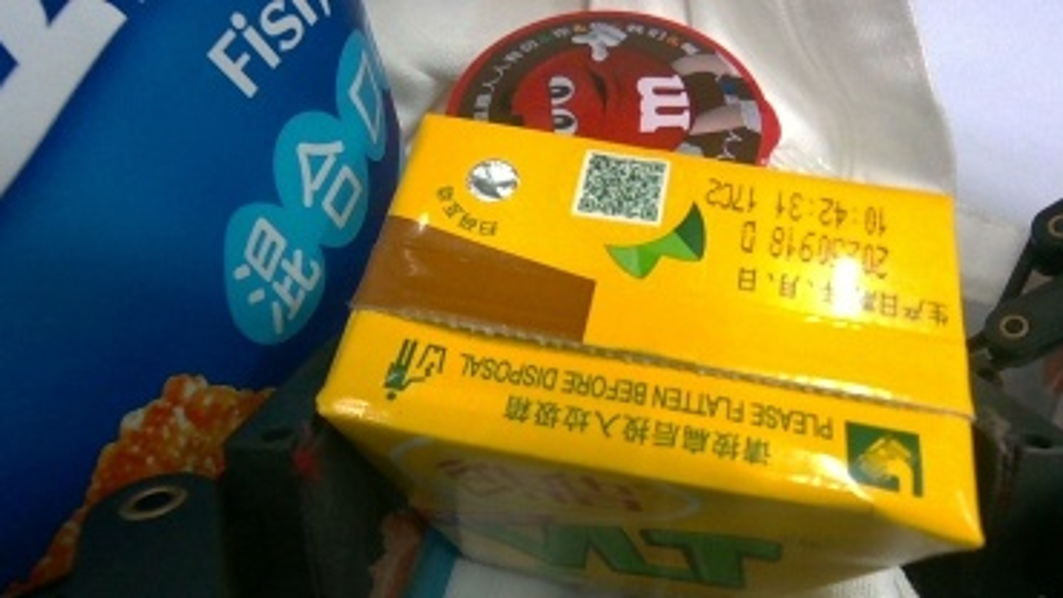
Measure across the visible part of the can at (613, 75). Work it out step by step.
Actual span ≈ 5.7 cm
Edge pixels: (484, 54), (765, 100)
Span in the image = √((765 - 484)² + (100 - 54)²) = 285 px
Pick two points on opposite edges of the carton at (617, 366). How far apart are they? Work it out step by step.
Actual span ≈ 5.7 cm
Edge pixels: (349, 324), (971, 423)
Span in the image = √((971 - 349)² + (423 - 324)²) = 630 px
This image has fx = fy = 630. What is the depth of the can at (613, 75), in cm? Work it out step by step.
Depth = focal length · actual span / span in the image = 630 · 5.7 / 285 = 12.6 cm
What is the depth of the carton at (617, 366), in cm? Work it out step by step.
Depth = focal length · actual span / span in the image = 630 · 5.7 / 630 = 5.7 cm
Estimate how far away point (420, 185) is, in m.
0.066
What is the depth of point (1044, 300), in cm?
12.4
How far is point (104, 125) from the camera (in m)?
0.052
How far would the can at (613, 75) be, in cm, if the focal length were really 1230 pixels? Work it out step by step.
Depth = focal length · actual span / span in the image = 1230 · 5.7 / 285 = 24.6 cm
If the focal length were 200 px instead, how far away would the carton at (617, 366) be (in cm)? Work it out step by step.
Depth = focal length · actual span / span in the image = 200 · 5.7 / 630 = 1.8 cm
